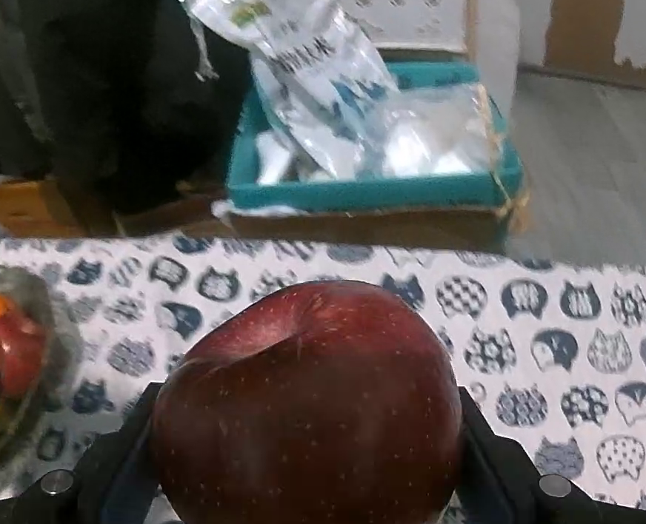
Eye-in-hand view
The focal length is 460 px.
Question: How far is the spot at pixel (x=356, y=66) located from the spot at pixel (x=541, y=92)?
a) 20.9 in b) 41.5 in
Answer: b

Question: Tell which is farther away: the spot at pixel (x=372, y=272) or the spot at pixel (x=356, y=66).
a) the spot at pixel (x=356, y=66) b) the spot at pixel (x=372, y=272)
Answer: a

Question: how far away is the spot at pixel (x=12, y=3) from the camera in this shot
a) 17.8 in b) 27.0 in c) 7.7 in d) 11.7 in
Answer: a

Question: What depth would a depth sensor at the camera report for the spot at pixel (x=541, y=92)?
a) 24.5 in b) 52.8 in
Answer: b

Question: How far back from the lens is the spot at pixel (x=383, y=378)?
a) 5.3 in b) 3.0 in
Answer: b

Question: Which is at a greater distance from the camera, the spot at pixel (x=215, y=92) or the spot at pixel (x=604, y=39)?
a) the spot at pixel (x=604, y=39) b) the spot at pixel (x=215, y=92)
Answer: a

